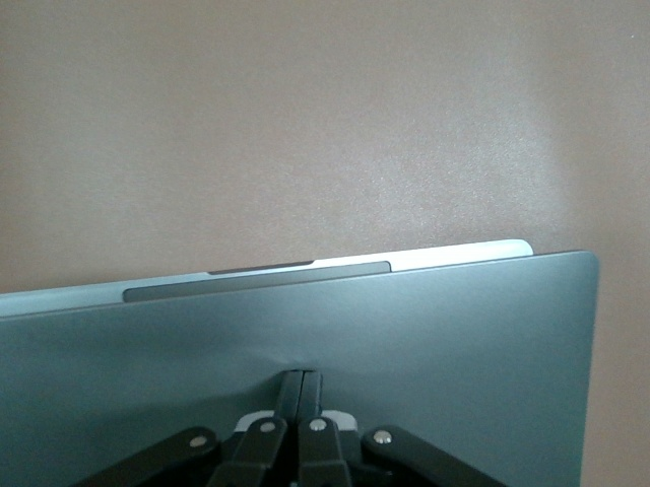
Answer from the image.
The 3D distance between pixel (631, 454) and the lid at (438, 335) comes to 17.3 cm.
In this image, the depth of the lid at (438, 335) is roughly 17.4 cm.
The distance between the camera and pixel (592, 168) comes out to 23.6 cm.
From the camera's viewpoint, the closer of pixel (463, 423) and pixel (593, 140) is pixel (463, 423).
From the viewpoint of this photo, pixel (231, 332) is 16.3 cm away.
The camera depth at pixel (478, 428) is 18.2 cm.
